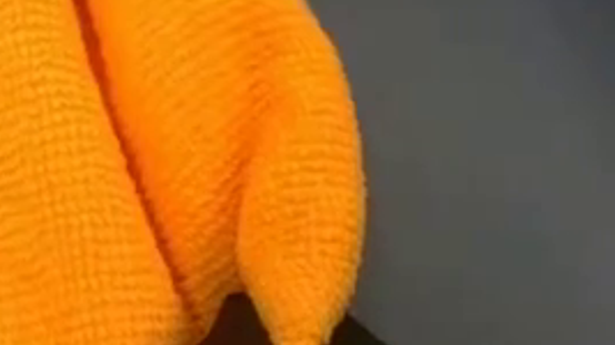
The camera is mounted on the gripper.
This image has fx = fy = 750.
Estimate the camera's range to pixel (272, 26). That's 10.8 centimeters.
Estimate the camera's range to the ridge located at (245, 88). That's 10.8 centimeters.
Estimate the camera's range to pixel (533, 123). That's 14.7 centimeters.
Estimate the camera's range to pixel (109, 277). That's 9.9 centimeters.
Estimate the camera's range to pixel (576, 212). That's 14.3 centimeters.
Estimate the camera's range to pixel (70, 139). That's 10.6 centimeters.
